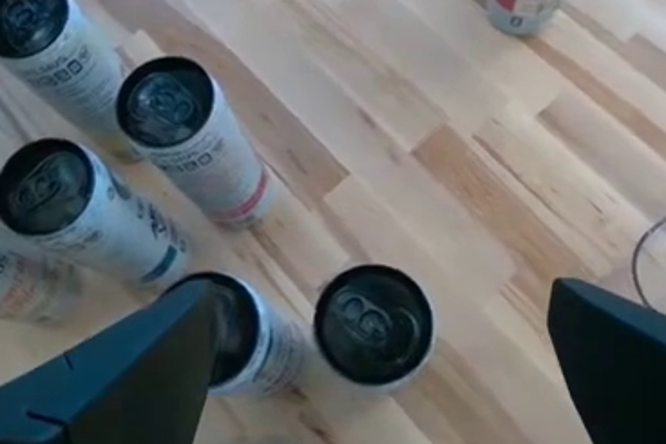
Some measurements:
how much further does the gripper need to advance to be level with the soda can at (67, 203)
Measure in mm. 185 millimeters.
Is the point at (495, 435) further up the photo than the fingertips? No.
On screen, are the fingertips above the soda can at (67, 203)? No.
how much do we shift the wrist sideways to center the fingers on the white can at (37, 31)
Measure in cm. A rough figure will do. 18 centimeters to the left.
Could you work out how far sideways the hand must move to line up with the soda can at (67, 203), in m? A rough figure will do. 0.15 meters to the left.
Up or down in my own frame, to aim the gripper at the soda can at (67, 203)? Down.
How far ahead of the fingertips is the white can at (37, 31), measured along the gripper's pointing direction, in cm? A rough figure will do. 25 centimeters.
